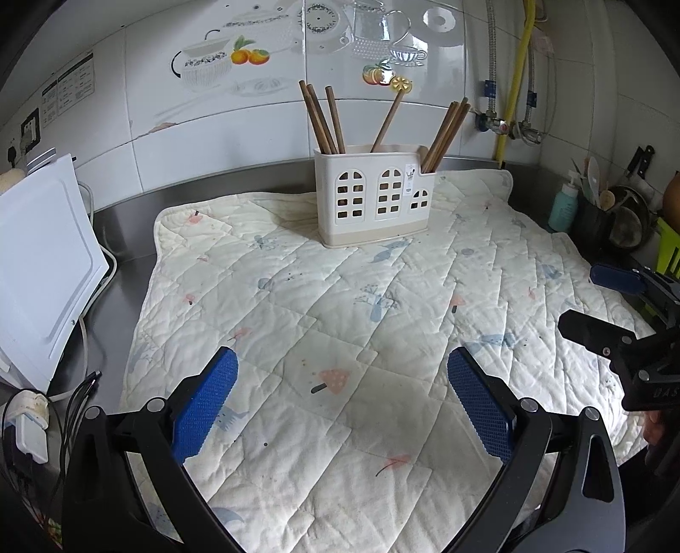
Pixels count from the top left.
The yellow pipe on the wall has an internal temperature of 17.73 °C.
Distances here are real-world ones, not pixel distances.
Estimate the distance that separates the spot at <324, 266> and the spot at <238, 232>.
18.0 centimeters

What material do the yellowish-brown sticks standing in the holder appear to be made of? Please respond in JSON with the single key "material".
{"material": "wood or bamboo"}

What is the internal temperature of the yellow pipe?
17.73 °C

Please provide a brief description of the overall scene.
The scene shows what appears to be a kitchen counter against a white tiled wall decorated with pictures of fruit and tableware. A pale, patterned, quilted cover lies across the counter, with a light-coloured holder containing several sticks near the back. Dark gripper jaws with blue pads extend into the foreground, and various utensils and pipes are visible on the right.

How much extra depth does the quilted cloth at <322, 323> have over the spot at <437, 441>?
10.6 centimeters

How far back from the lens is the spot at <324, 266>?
35.3 centimeters

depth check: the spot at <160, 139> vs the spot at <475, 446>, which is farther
the spot at <160, 139>

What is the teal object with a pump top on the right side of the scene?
It appears to be a pump bottle, of the kind used for soap.

